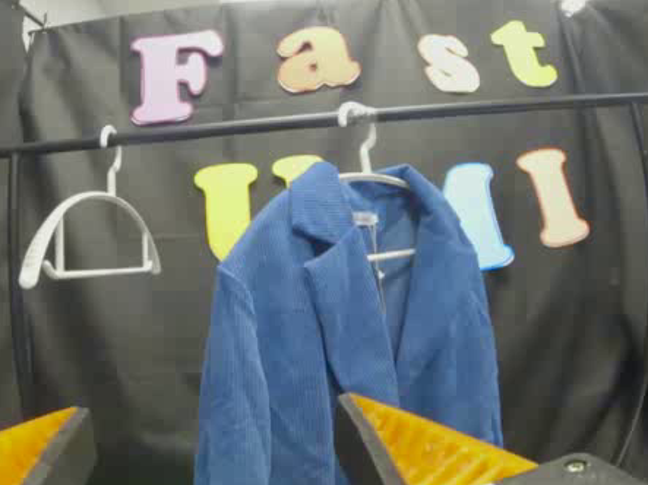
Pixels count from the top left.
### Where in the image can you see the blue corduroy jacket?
(x=324, y=367)

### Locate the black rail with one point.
(x=318, y=119)

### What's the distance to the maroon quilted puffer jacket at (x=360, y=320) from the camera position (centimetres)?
No maroon quilted puffer jacket in view

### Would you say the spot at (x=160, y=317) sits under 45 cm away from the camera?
No

